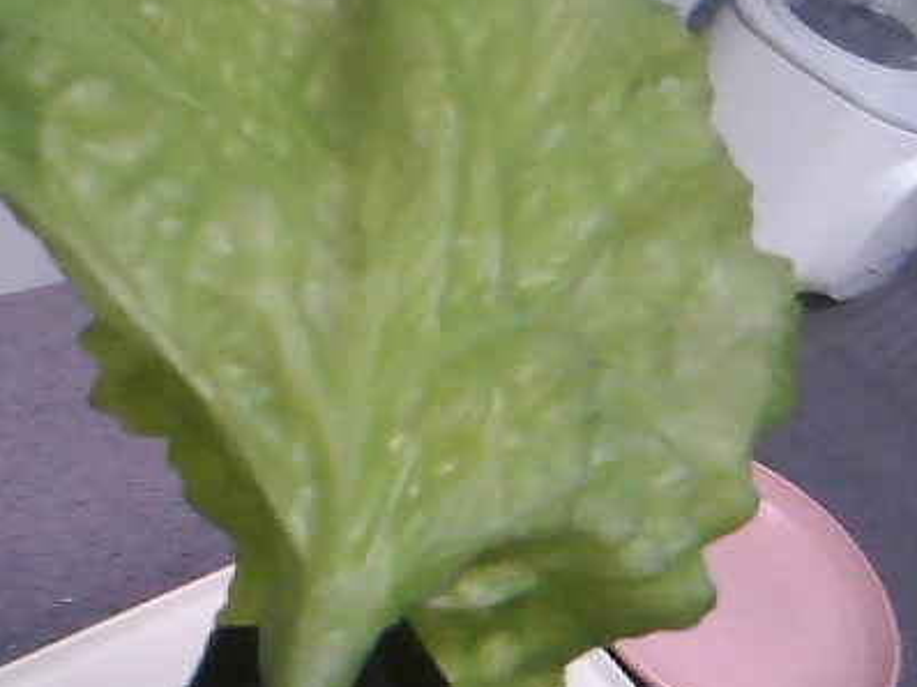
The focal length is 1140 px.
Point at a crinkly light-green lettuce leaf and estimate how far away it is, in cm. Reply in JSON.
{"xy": [383, 190], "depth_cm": 10.8}
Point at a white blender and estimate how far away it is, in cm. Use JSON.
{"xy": [860, 63], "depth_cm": 77.5}
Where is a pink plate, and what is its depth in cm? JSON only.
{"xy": [793, 658], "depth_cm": 63.4}
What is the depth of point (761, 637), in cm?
64.0
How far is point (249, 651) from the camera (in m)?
0.107
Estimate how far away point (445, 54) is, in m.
0.112
